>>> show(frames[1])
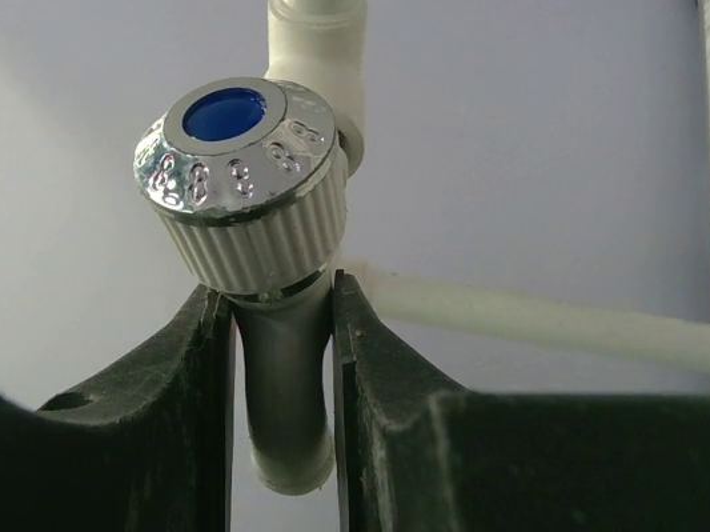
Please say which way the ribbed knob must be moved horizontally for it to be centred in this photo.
Right
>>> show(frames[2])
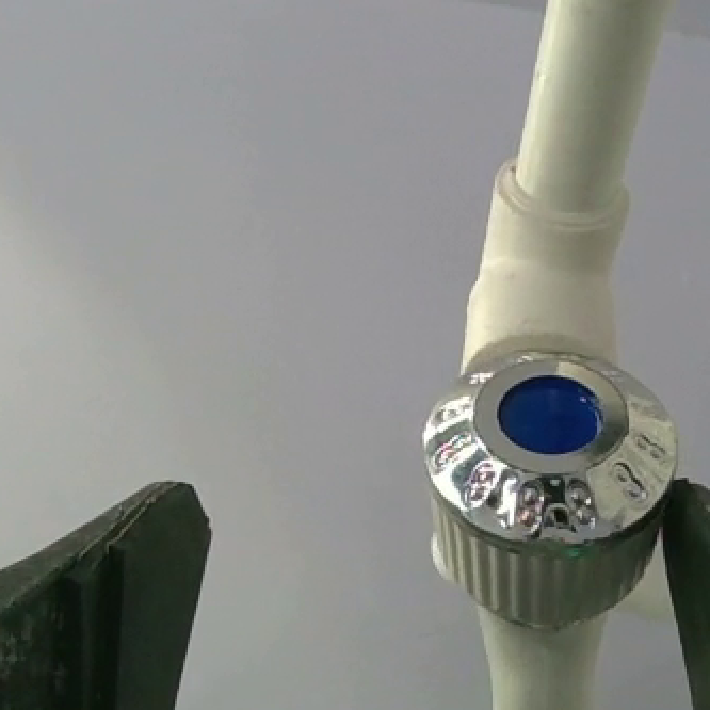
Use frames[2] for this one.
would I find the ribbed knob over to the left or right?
Right
